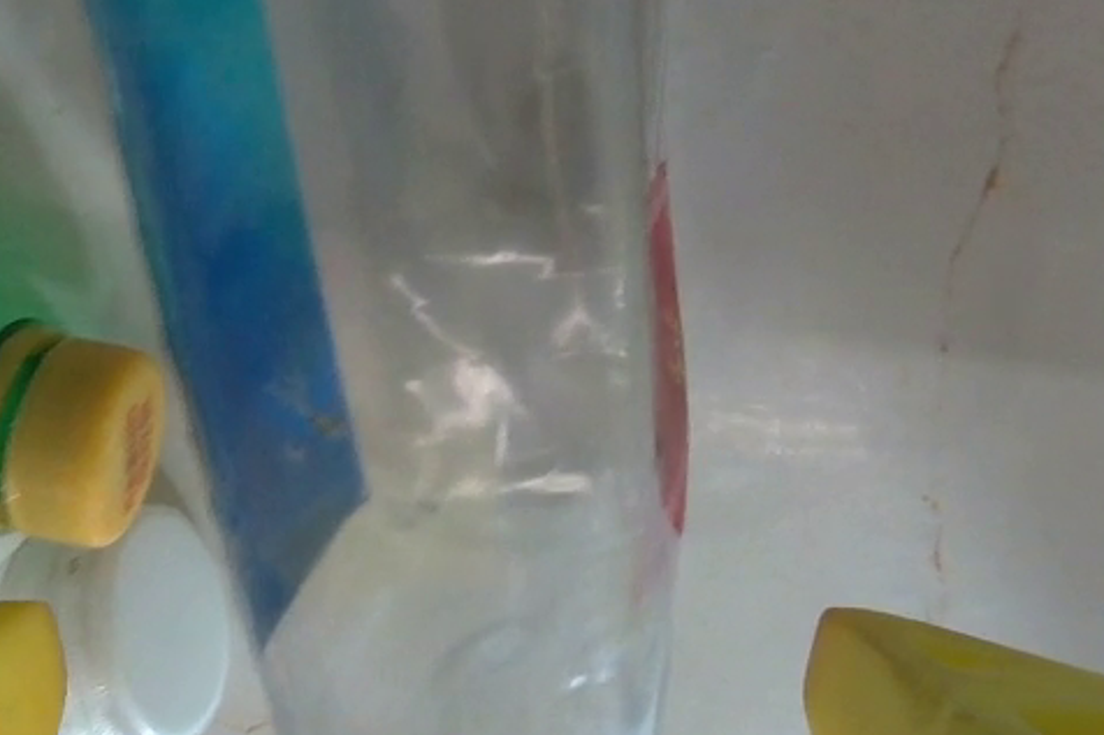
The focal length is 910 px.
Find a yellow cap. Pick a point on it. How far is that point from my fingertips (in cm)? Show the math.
Where the fingertips would meet: pixel (437, 650), depth: about 9.4 cm
Yellow cap: pixel (61, 427), depth: about 12.2 cm
Ahead = object depth - fingertip depth = 12.2 - 9.4 = 2.8 cm
Right of the fingertips: about -5.0 cm
Down from the fingertips: about -2.0 cm
Total distance = sqrt(ahead^2 + right^2 + down^2) = sqrt(2.8^2 + (-5.0)^2 + (-2.0)^2) = 6.1 cm
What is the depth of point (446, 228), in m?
0.115
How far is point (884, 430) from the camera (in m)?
0.130
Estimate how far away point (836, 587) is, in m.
0.141
